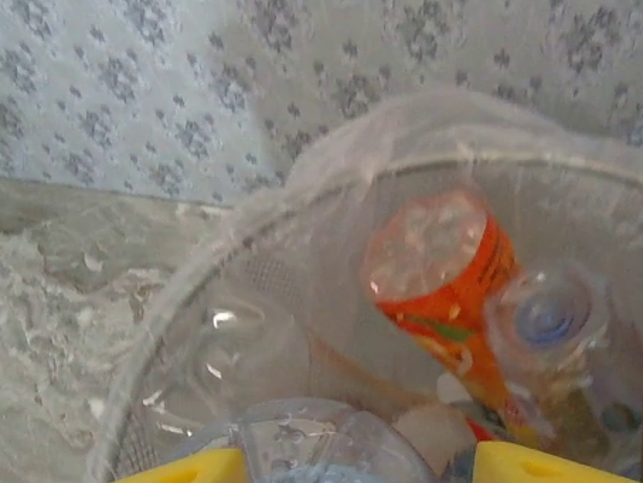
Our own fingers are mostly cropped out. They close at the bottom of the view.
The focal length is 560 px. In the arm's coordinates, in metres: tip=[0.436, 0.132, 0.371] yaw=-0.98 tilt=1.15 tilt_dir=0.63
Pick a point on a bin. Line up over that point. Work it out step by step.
Bin: at (169, 306)
Going straight down, the gripper lands: below the image
Offset right in the image ~ -0.077 m
Offset up in the image ~ 0.089 m
Image right, in the arm's axes = (cos(yaw), sin(yaw)) = (cos(-0.98), sin(-0.98)) = (0.557, -0.830)
Image up, in the arm's axes = (-sin(yaw), cos(yaw)) = (0.830, 0.557)
Move = offset right * image right + offset up * image up = -0.077 * (0.557, -0.830) + 0.089 * (0.830, 0.557) = (0.031, 0.113) m
New position = tip + move = (0.436, 0.132) + (0.031, 0.113) = (0.467, 0.245) m
Length of the move = sqrt(0.031**2 + 0.113**2) = 0.117 m
Already lined up (within 0.02 m)? 0.117 >= 0.02, so no
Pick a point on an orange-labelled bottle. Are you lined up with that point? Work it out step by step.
Orange-labelled bottle: at (445, 269)
Going straight down, the gripper lands: below the image
Offset right in the image ~ 0.028 m
Offset up in the image ~ 0.105 m
Image right, in the arm's axes = (cos(yaw), sin(yaw)) = (cos(-0.98), sin(-0.98)) = (0.557, -0.830)
Image up, in the arm's axes = (-sin(yaw), cos(yaw)) = (0.830, 0.557)
Move = offset right * image right + offset up * image up = 0.028 * (0.557, -0.830) + 0.105 * (0.830, 0.557) = (0.103, 0.035) m
New position = tip + move = (0.436, 0.132) + (0.103, 0.035) = (0.539, 0.167) m
Length of the move = sqrt(0.103**2 + 0.035**2) = 0.109 m
Lined up (within 0.02 m)? 0.109 >= 0.02, so no
